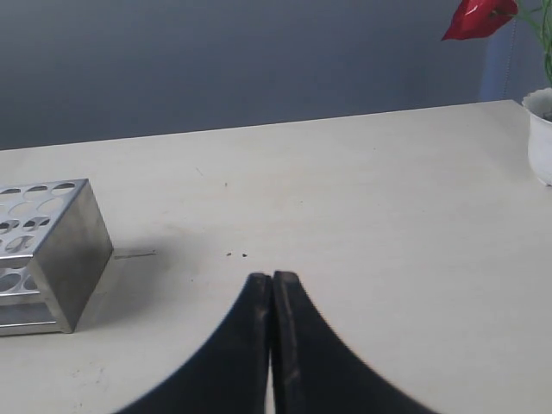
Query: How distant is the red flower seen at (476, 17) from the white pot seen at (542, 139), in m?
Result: approx. 0.263 meters
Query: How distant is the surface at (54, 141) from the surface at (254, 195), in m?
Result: approx. 0.744 meters
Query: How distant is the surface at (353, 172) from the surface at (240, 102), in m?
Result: approx. 0.491 meters
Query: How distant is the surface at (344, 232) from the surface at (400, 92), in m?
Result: approx. 0.595 meters
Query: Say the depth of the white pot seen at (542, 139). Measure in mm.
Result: approx. 449 millimeters
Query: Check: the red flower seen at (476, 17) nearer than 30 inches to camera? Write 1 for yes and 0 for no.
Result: 1
